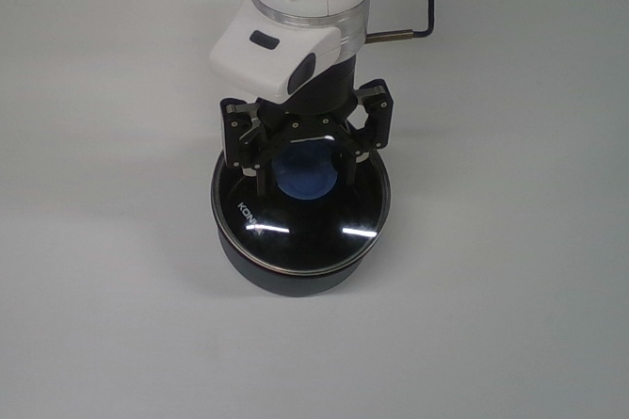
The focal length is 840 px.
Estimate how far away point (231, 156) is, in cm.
70.6
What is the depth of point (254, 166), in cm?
71.6
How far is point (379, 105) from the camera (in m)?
0.688
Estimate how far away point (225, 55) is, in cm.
58.1
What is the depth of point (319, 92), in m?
0.632
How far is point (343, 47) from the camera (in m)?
0.599
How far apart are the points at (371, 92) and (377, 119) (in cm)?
2.3
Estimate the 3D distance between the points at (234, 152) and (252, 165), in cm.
2.4
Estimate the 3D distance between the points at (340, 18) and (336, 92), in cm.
7.8
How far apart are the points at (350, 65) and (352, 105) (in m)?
0.058
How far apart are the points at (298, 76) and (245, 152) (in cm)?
15.4
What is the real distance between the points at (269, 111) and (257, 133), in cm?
4.6
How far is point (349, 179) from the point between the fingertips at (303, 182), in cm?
4.2
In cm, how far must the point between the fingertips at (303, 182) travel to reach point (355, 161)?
5.5
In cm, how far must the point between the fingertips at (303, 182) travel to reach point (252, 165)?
6.7
